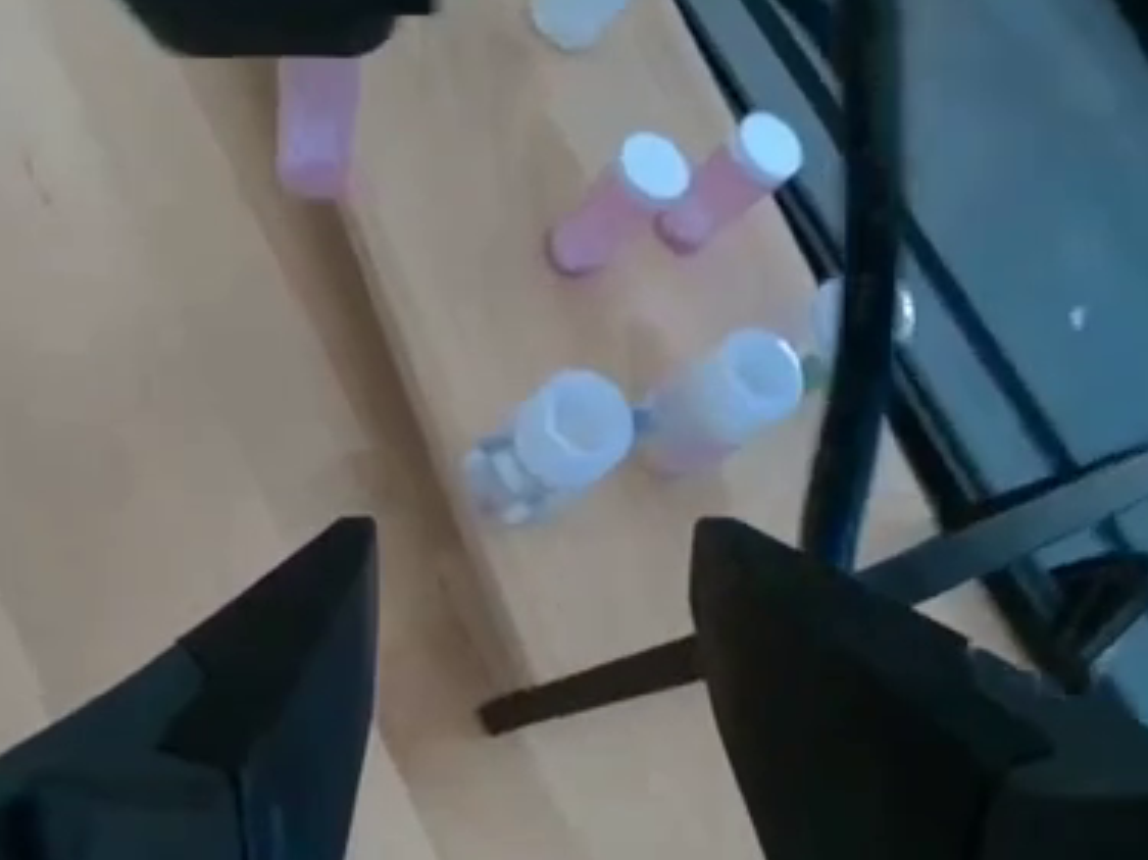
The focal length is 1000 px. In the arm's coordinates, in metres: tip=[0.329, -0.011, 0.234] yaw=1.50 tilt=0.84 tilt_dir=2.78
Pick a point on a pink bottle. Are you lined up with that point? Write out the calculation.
Pink bottle: pixel (635, 188)
Going straight down, the gripper lands at: (232, 766)
Error right in the image ≈ 0.105 m
Error up in the image ≈ 0.176 m
Image right, in the arm's axes = (cos(yaw), sin(yaw)) = (cos(1.50), sin(1.50)) = (0.071, 0.997)
Image up, in the arm's axes = (-sin(yaw), cos(yaw)) = (-0.997, 0.071)
Move = error right * image right + error up * image up = 0.105 * (0.071, 0.997) + 0.176 * (-0.997, 0.071) = (-0.168, 0.117) m
New position = tip + move = (0.329, -0.011) + (-0.168, 0.117) = (0.161, 0.106) m
Distance to move = sqrt((-0.168)^2 + 0.117^2) = 0.205 m
Lined up (within 0.02 m)? 0.205 >= 0.02, so no
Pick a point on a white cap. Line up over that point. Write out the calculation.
White cap: pixel (574, 417)
Going straight down, the gripper lands at: (232, 766)
Error right in the image ≈ 0.078 m
Error up in the image ≈ 0.090 m
Image right, in the arm's axes = (cos(yaw), sin(yaw)) = (cos(1.50), sin(1.50)) = (0.071, 0.997)
Image up, in the arm's axes = (-sin(yaw), cos(yaw)) = (-0.997, 0.071)
Move = error right * image right + error up * image up = 0.078 * (0.071, 0.997) + 0.090 * (-0.997, 0.071) = (-0.084, 0.084) m
New position = tip + move = (0.329, -0.011) + (-0.084, 0.084) = (0.245, 0.073) m
Distance to move = sqrt((-0.084)^2 + 0.084^2) = 0.119 m
Lined up to begin with (within 0.02 m)? 0.119 >= 0.02, so no
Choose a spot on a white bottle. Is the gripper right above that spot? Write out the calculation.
White bottle: pixel (534, 463)
Going straight down, the gripper lands at: (232, 766)
Error right in the image ≈ 0.071 m
Error up in the image ≈ 0.079 m
Image right, in the arm's axes = (cos(yaw), sin(yaw)) = (cos(1.50), sin(1.50)) = (0.071, 0.997)
Image up, in the arm's axes = (-sin(yaw), cos(yaw)) = (-0.997, 0.071)
Move = error right * image right + error up * image up = 0.071 * (0.071, 0.997) + 0.079 * (-0.997, 0.071) = (-0.074, 0.076) m
New position = tip + move = (0.329, -0.011) + (-0.074, 0.076) = (0.255, 0.065) m
Distance to move = sqrt((-0.074)^2 + 0.076^2) = 0.106 m
Lined up (within 0.02 m)? 0.106 >= 0.02, so no
